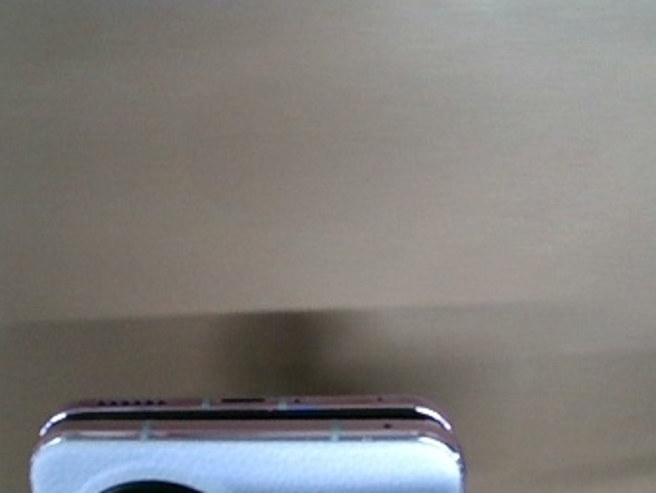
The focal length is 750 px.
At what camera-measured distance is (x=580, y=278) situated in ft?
0.57

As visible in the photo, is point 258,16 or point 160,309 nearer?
point 258,16

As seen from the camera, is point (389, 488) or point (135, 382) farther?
point (135, 382)

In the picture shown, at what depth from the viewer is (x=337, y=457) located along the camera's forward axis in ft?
0.39

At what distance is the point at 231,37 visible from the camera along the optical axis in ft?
0.49

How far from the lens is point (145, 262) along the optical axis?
0.17 m

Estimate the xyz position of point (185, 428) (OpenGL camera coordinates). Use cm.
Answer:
(-2.4, -3.1, -12.2)

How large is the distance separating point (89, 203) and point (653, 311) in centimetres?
13.3

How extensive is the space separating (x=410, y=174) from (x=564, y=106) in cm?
3.5

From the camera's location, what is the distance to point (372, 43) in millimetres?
153

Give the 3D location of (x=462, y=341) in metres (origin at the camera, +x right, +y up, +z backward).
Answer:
(0.032, -0.023, -0.178)

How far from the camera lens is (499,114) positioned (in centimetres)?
15.9

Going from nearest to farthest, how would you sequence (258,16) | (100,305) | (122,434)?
(122,434)
(258,16)
(100,305)

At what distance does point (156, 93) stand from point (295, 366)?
0.07m

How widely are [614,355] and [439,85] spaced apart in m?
0.08

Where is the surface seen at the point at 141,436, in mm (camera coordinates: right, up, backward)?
(-31, -31, -120)

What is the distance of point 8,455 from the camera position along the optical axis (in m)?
0.18

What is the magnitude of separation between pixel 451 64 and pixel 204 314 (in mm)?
77

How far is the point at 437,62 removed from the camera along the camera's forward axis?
0.15 meters

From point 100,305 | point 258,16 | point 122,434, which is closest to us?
point 122,434

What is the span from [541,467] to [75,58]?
0.15 metres

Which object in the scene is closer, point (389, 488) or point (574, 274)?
point (389, 488)

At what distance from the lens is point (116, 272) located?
16.7cm
